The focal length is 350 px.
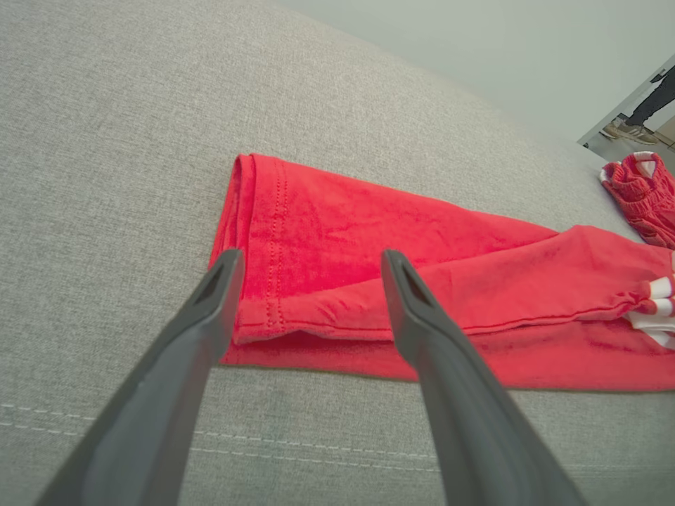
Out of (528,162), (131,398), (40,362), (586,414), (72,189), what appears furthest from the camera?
(528,162)

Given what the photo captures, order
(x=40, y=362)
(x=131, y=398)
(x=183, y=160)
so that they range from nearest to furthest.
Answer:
(x=131, y=398), (x=40, y=362), (x=183, y=160)

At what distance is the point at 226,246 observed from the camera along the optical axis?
16.1 centimetres

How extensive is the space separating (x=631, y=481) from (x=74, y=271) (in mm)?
371

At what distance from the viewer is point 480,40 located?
0.686m

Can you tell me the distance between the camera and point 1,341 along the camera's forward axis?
0.121m

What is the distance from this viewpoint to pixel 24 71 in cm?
16.0

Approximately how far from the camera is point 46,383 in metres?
0.126

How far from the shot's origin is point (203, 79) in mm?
212

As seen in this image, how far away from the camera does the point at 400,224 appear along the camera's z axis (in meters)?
0.209

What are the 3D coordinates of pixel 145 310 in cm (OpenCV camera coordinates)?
(-8.5, 2.6, 14.4)

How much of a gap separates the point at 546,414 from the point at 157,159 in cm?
27.5

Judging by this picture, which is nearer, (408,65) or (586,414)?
(586,414)

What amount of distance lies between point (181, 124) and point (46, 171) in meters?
0.073

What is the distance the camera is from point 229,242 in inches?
6.35

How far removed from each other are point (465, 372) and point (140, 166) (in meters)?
0.171

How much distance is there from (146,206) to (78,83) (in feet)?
0.293

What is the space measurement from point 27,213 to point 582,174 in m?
0.521

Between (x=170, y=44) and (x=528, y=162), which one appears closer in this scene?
(x=170, y=44)

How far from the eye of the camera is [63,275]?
134 millimetres

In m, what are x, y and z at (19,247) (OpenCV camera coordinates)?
(-0.136, -0.002, 0.130)

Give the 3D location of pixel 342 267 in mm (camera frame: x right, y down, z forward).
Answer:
(2, 7, 180)

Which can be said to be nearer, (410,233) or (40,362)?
(40,362)
